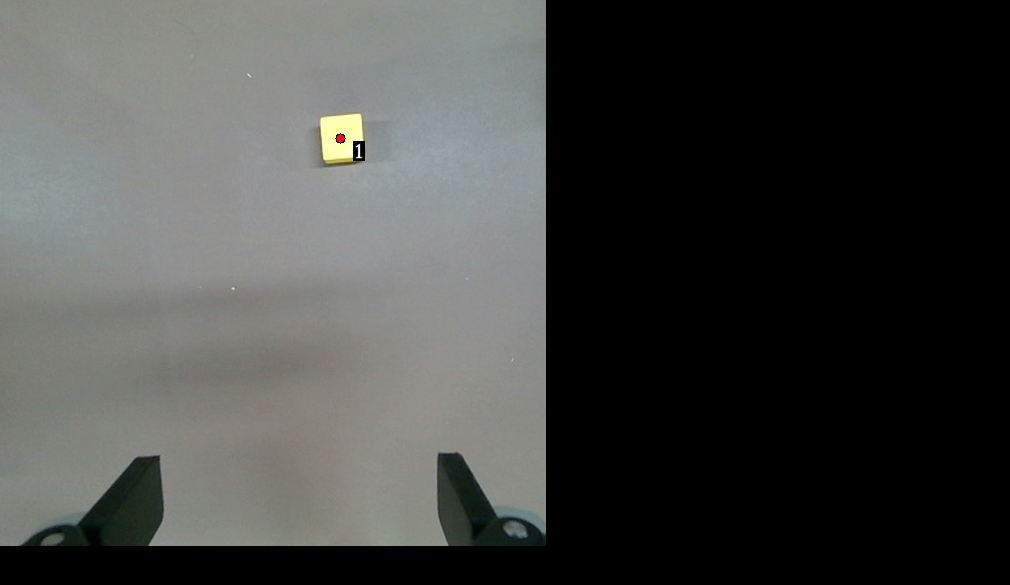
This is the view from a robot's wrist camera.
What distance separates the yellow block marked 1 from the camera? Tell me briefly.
Along the camera's viewing axis, the yellow block marked 1 is 555 millimeters out.
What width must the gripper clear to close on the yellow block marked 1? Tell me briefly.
The real-world width of the yellow block marked 1 is close to 52 millimeters.
